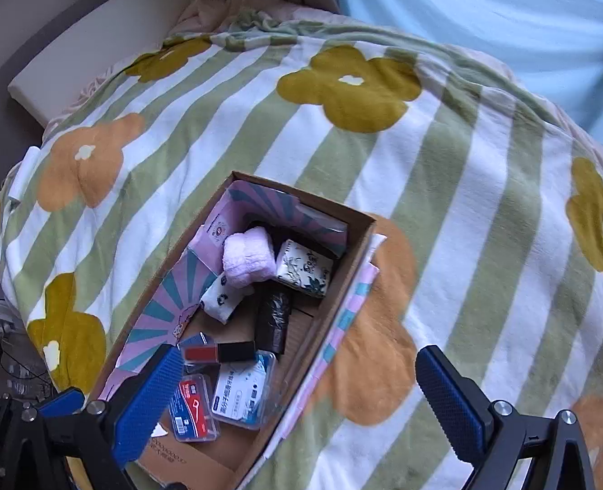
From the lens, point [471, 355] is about 27.4 cm away.
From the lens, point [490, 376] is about 25.8 cm away.
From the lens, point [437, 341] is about 29.0 cm away.
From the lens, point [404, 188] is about 36.2 cm away.
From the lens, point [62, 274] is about 35.0 cm away.
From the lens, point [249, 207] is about 34.4 cm away.
